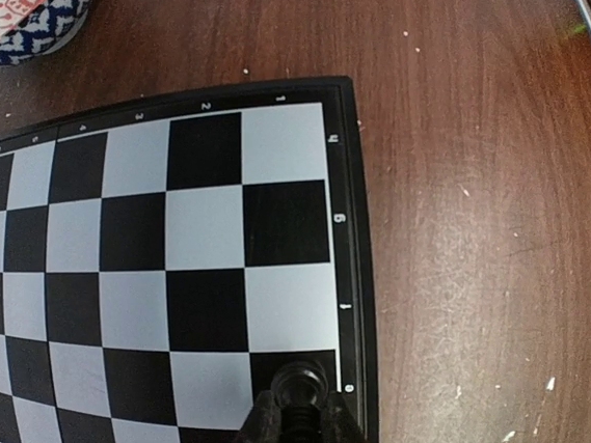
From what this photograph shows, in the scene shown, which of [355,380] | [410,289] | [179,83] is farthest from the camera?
[179,83]

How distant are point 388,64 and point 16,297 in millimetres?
215

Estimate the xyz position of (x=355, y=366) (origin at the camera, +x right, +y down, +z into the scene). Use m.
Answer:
(0.022, 0.053, 0.118)

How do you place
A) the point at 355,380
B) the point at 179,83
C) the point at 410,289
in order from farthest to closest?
1. the point at 179,83
2. the point at 410,289
3. the point at 355,380

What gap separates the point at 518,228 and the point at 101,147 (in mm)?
194

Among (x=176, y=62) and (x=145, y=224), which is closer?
(x=145, y=224)

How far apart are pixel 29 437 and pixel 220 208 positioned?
0.507 ft

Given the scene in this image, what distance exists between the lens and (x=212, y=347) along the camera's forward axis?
0.122 m

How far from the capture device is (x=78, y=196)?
135 mm

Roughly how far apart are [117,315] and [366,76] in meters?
0.154

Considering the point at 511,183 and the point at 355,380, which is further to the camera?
the point at 511,183

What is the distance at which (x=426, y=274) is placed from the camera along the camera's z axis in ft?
0.456

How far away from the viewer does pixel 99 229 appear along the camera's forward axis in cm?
13.2

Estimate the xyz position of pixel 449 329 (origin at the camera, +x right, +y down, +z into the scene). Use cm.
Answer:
(6.6, 4.6, 13.5)

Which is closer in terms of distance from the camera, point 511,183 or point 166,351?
point 166,351

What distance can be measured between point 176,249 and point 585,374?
20.7 centimetres

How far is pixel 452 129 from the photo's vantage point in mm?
150

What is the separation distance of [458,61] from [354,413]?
0.172 metres

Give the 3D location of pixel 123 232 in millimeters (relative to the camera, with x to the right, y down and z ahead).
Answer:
(-70, 5, 131)

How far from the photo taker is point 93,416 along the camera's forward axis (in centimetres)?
11.8

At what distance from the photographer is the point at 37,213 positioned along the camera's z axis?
13.5 cm

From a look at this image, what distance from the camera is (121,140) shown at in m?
0.139

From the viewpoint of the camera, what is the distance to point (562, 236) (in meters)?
0.138
